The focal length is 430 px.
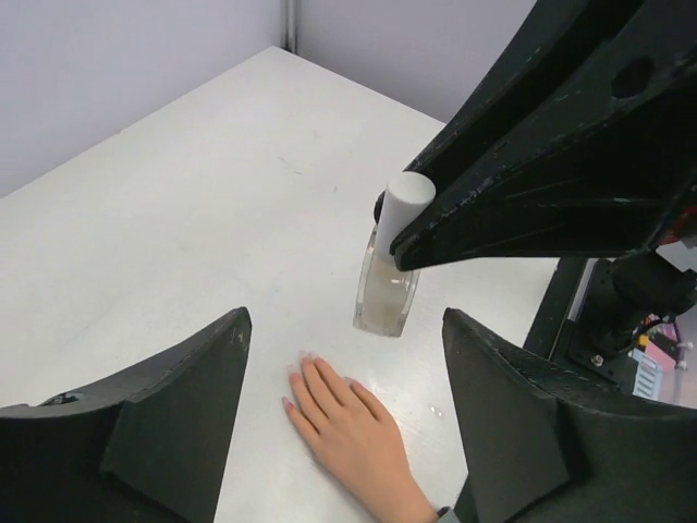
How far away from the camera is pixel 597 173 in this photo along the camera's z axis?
0.401 feet

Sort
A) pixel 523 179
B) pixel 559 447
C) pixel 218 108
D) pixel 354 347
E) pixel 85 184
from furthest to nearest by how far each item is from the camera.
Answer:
1. pixel 218 108
2. pixel 85 184
3. pixel 354 347
4. pixel 523 179
5. pixel 559 447

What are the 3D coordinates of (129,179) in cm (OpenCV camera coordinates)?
(-33.2, -13.3, 63.4)

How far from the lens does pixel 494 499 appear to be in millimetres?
100

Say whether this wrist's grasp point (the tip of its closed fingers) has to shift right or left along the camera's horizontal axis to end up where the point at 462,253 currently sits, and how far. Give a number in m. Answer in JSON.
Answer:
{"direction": "right", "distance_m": 0.038}

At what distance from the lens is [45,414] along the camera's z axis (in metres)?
0.058

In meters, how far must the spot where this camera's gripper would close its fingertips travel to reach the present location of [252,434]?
0.349

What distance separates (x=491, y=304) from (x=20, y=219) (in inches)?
25.43

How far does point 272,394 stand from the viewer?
471 mm

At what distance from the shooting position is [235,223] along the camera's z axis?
0.607 metres

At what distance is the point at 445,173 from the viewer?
0.139 meters

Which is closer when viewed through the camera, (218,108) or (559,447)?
(559,447)

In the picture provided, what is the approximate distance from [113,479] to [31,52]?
671 mm

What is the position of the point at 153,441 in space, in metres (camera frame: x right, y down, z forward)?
(-0.036, 0.032, 0.078)

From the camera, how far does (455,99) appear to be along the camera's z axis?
82.7 cm

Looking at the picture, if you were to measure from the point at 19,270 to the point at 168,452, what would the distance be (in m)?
0.579

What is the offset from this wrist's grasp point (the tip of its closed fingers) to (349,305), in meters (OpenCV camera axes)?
(-0.001, 0.031, 0.401)

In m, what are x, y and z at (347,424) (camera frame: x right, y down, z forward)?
(-0.003, 0.156, 0.428)

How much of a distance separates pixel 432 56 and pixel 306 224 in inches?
17.17

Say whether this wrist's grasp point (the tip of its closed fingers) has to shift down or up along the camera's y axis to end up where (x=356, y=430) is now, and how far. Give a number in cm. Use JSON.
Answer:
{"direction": "down", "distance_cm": 14.4}

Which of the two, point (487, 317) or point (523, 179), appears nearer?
point (523, 179)

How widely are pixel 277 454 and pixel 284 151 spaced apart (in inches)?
18.62

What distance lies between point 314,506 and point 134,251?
386mm

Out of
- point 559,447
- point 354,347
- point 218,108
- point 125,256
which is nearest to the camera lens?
point 559,447

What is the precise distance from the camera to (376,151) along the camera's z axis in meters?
0.736

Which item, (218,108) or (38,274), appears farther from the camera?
(218,108)

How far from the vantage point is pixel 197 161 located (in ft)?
2.210
